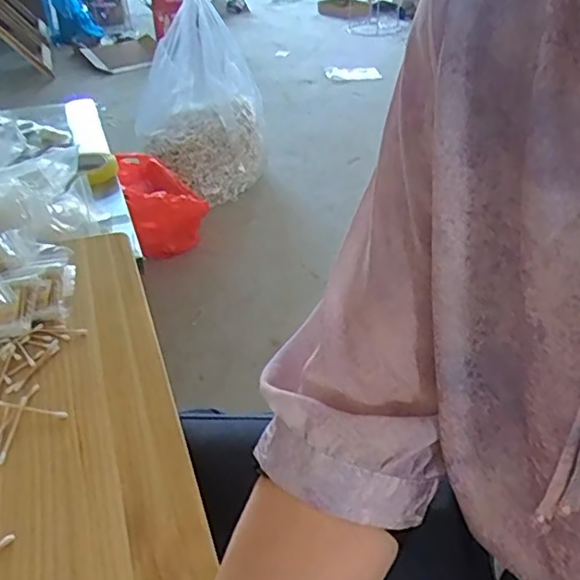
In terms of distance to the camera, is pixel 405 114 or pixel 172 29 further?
pixel 172 29

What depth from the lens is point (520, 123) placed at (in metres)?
0.23

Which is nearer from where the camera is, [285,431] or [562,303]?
[562,303]

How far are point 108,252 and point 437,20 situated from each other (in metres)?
0.65

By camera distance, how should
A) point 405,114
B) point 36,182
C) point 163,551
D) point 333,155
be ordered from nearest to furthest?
point 405,114 → point 163,551 → point 36,182 → point 333,155

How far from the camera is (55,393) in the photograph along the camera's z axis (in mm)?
579

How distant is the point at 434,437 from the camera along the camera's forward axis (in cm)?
30.1

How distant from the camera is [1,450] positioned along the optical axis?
52.3cm

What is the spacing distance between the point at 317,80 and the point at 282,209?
1.03 meters

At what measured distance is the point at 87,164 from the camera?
1.05m

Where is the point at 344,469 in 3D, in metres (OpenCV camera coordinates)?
(0.026, 0.086, 0.296)

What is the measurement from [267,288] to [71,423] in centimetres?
98.0

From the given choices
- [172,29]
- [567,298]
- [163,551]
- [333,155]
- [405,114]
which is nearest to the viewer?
[567,298]

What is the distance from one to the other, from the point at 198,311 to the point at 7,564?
100.6 cm

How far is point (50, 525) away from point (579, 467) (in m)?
0.39

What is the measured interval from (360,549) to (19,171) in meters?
0.81

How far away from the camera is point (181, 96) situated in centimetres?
178.1

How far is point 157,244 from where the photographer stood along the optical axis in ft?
5.03

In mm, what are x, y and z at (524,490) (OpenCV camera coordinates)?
(110, 95, 292)

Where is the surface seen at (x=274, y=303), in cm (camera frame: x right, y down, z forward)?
(-3.8, 3.3, 146.9)

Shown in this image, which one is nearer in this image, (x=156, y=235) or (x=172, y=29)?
(x=156, y=235)

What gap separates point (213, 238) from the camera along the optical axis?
1666mm

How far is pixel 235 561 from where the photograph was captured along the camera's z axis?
299 mm
